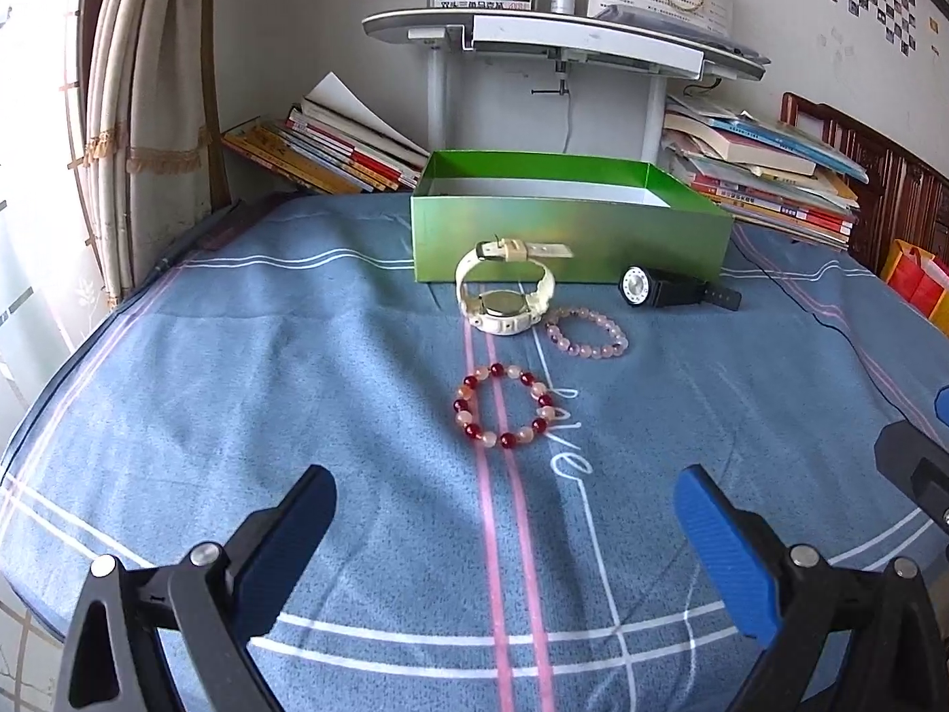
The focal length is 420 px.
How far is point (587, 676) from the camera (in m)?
0.11
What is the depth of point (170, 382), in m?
0.22
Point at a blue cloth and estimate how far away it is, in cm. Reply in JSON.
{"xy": [486, 612], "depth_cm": 13.5}
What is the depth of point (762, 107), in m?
0.61
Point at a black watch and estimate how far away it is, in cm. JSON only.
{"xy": [644, 286], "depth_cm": 30.3}
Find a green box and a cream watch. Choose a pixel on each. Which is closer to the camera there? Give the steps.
Green box: pixel (622, 213), depth ~ 30.4 cm
Cream watch: pixel (501, 311), depth ~ 27.4 cm
Comparison: 27.4 < 30.4
Closer to the camera: cream watch
